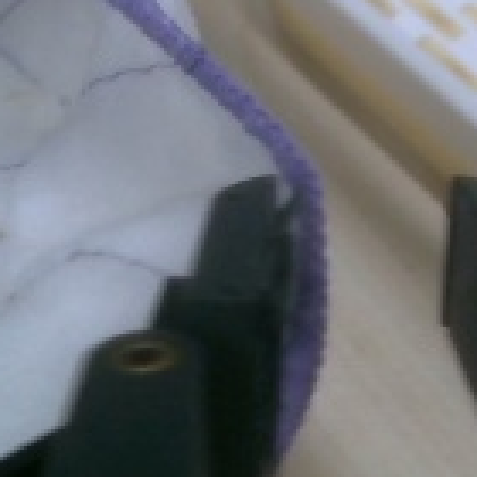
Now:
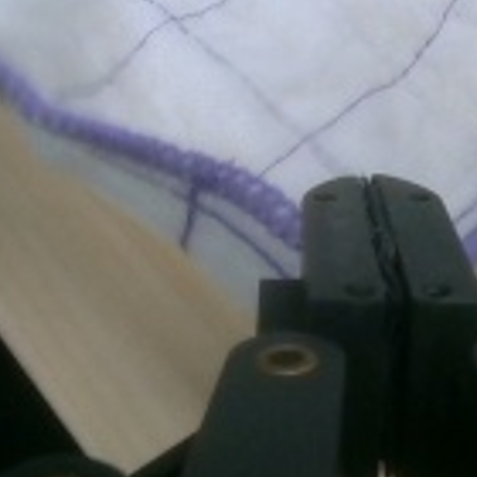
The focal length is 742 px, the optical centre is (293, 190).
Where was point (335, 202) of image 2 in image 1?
moved
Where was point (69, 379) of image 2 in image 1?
out of view
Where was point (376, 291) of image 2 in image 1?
on the gripper
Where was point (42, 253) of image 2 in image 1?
out of view
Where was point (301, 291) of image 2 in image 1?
on the gripper
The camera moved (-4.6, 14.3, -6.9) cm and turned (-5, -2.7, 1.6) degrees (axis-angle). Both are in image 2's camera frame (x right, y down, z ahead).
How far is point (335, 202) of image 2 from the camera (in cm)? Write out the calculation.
Match in image 1: it moved, so can't triangulate
Depth ~ 10.8 cm
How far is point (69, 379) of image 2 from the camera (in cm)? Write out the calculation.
Match in image 1: out of view, so can't triangulate
Depth ~ 15.6 cm
